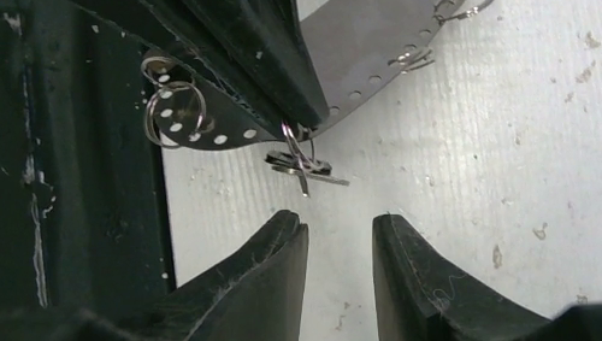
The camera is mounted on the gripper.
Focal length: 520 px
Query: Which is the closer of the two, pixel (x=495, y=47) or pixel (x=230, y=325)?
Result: pixel (x=230, y=325)
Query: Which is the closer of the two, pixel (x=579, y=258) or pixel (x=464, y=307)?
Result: pixel (x=464, y=307)
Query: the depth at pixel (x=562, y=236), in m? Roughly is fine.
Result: 0.24
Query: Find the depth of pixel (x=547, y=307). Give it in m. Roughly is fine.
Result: 0.24
